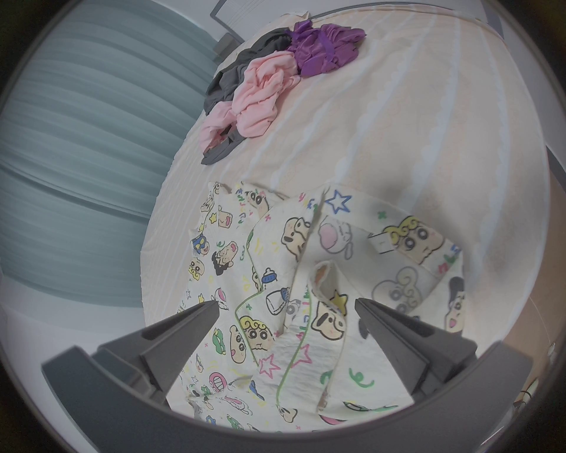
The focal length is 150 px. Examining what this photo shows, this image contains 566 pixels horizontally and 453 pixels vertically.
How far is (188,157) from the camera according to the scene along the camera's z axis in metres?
0.591

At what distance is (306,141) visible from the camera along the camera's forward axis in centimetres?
19.3

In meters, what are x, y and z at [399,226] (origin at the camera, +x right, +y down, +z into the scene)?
(0.096, 0.000, 0.106)

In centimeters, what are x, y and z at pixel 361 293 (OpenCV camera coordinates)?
(6.8, 5.7, 11.7)

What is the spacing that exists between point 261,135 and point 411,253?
29.8 cm

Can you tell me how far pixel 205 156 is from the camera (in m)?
0.362

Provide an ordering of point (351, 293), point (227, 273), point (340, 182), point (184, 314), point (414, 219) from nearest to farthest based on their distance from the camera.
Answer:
point (184, 314) → point (414, 219) → point (351, 293) → point (340, 182) → point (227, 273)

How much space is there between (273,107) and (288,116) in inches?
1.50

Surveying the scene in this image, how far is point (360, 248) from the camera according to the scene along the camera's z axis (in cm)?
12.7

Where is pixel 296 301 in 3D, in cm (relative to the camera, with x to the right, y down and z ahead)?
(1.5, 8.0, 15.3)

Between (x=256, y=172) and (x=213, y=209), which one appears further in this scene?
(x=213, y=209)

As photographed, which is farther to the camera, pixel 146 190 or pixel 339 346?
pixel 146 190

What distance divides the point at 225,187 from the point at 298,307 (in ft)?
0.808

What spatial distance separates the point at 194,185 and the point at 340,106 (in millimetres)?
431

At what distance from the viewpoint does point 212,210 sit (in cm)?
29.0

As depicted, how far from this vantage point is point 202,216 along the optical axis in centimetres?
30.4

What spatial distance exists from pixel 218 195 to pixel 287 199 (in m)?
0.173

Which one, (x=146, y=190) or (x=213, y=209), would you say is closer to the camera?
(x=213, y=209)

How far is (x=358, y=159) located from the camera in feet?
0.470

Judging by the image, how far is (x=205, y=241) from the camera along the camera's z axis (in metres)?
0.272

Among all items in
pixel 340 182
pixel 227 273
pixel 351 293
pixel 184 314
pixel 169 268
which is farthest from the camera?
pixel 169 268

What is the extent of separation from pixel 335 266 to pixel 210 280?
212 millimetres

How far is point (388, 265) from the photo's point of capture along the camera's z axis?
107 mm
